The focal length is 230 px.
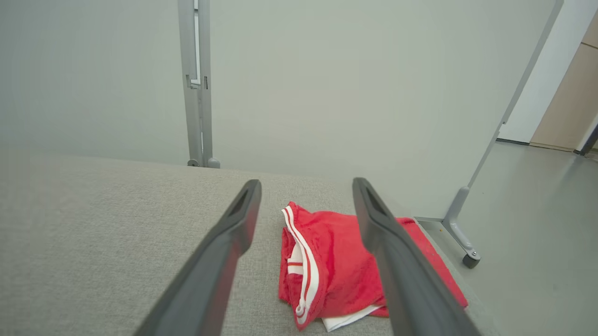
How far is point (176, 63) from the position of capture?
64.4cm

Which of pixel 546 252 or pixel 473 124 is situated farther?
pixel 546 252

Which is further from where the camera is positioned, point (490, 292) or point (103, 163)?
point (490, 292)

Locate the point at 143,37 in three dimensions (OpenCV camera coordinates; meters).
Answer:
(-0.422, -0.353, 0.609)

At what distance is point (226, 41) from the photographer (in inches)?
25.16

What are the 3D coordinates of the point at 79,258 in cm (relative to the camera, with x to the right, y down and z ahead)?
(-23.2, 9.8, 23.3)

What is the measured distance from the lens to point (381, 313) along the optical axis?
0.234 meters

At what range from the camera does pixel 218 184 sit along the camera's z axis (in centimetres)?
41.3

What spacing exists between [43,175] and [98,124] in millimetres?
435

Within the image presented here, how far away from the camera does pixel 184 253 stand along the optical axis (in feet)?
0.860

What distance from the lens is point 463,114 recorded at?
757 mm

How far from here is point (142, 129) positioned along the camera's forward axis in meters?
0.720

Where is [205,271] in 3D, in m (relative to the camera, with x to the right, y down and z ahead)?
(-0.026, 0.030, 0.065)

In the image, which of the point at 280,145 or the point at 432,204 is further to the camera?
the point at 432,204

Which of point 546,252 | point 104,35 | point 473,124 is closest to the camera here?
point 104,35

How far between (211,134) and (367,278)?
66.5 cm

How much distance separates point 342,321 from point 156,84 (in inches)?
29.48

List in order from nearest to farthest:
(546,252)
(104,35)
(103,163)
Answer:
1. (103,163)
2. (104,35)
3. (546,252)

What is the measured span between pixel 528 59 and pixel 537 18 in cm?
11.4

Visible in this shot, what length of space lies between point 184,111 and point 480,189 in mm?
1808

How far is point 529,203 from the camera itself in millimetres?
1423

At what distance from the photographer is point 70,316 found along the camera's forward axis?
0.187 metres

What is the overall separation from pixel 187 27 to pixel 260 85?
0.794 ft
